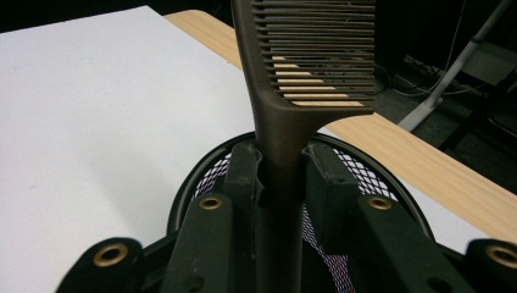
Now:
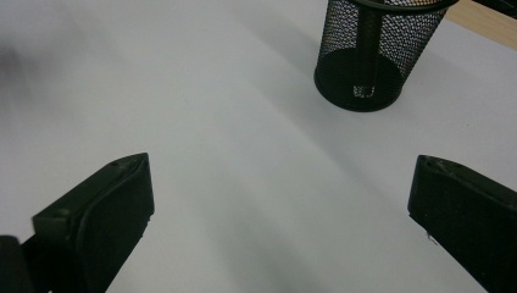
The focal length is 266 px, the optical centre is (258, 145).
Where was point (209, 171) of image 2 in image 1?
out of view
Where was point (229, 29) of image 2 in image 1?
[78, 184]
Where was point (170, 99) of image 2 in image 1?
out of view
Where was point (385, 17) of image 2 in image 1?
out of view
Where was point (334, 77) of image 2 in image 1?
out of view
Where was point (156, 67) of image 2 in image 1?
out of view
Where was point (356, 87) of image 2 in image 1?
out of view
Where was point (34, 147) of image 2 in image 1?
out of view
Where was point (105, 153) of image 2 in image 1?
out of view
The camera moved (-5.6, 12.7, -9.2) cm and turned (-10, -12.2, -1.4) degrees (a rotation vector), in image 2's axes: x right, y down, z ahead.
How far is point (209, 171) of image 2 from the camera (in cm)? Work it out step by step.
In image 1: out of view, so can't triangulate
Estimated depth ~ 21.6 cm
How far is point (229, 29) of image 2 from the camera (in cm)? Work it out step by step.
In image 1: (78, 184)
Lens distortion: small
Without the rotation = (78, 184) rotated by (10, 12.2, 1.4) degrees = (152, 132)
Disparity in y = 132 - 29 = 103 px
Pixels from centre = 132 - 145 = -13 px
Depth = (focal length * move down - pixels from centre * move ahead) / disparity = (266 * 12.7 - (-13) * (-9.2)) / 103 = (3378.2 - 119.6) / 103 = 3258.6 / 103 = 31.6 cm
